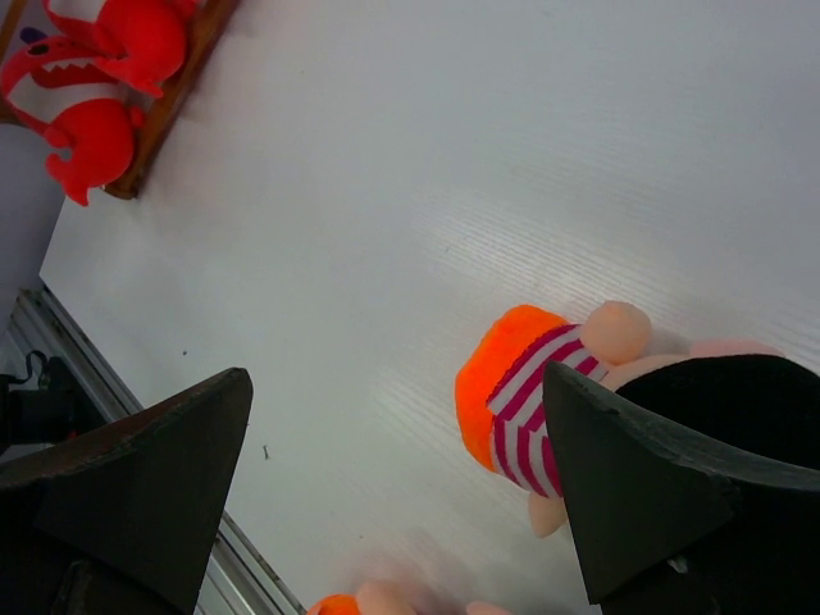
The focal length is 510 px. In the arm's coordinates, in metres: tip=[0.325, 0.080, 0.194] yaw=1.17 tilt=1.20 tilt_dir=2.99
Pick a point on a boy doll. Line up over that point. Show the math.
Boy doll: at (519, 397)
Where the gripper would land: (519, 396)
Gap right in the image ~ 0.000 m
Gap up in the image ~ -0.001 m
Image right, in the arm's axes = (cos(yaw), sin(yaw)) = (cos(1.17), sin(1.17)) = (0.390, 0.921)
Image up, in the arm's axes = (-sin(yaw), cos(yaw)) = (-0.921, 0.390)
Move = gap right * image right + gap up * image up = 0.000 * (0.390, 0.921) + (-0.001) * (-0.921, 0.390) = (0.001, 0.000) m
New position = tip + move = (0.325, 0.080) + (0.001, 0.000) = (0.326, 0.080) m
Length of the move = sqrt(0.001**2 + 0.000**2) = 0.001 m
Lined up to begin with (within 0.02 m)? 0.001 < 0.02, so yes
